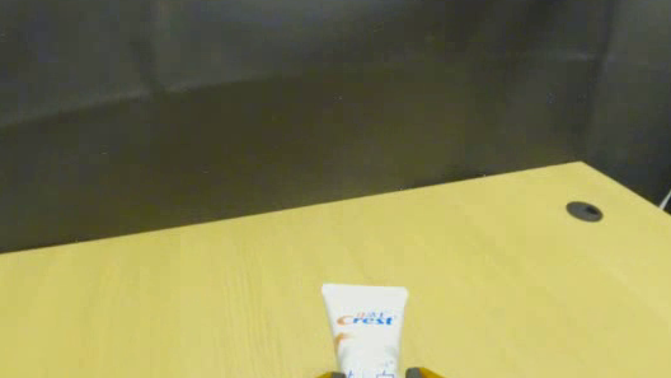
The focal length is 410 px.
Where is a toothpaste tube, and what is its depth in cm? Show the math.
Location: (365, 329)
Edge pixels: (332, 334), (401, 337)
Span in pixels = √((401 - 332)² + (337 - 334)²) = 69 px
Physical span ≈ 2.8 cm
Depth = focal length × physical span / span in pixels = 410 × 2.8 / 69 = 16.6 cm
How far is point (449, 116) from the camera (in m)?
0.592
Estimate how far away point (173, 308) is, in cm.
39.4
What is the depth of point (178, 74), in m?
0.455
